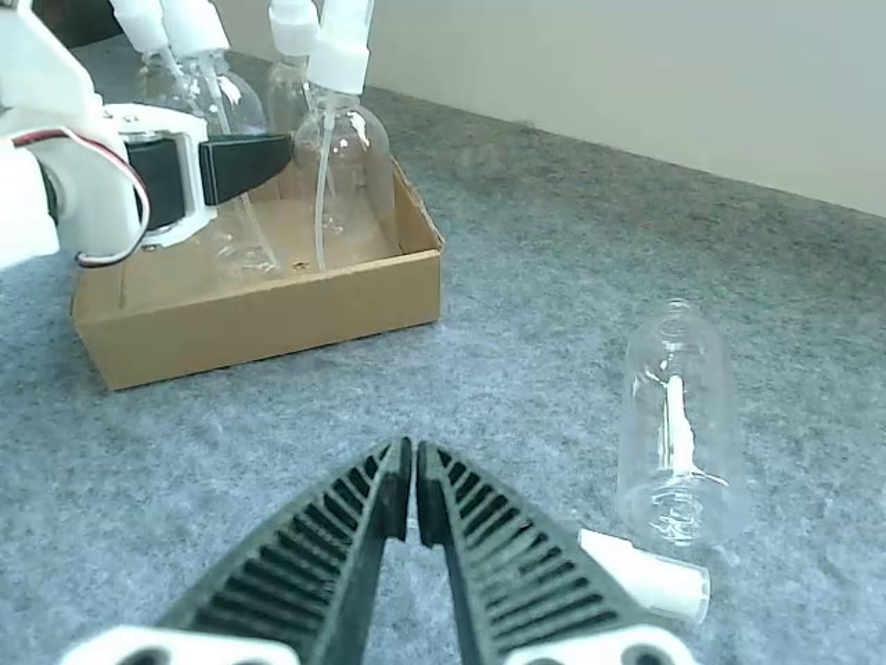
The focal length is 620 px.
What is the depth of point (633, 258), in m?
0.345
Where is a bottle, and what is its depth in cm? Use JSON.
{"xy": [342, 151], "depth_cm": 25.9}
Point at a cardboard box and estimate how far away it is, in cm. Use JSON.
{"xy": [155, 315], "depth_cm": 24.7}
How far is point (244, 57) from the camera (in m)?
0.584
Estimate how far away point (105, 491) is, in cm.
23.2
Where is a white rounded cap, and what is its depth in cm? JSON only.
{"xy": [296, 35], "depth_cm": 28.8}
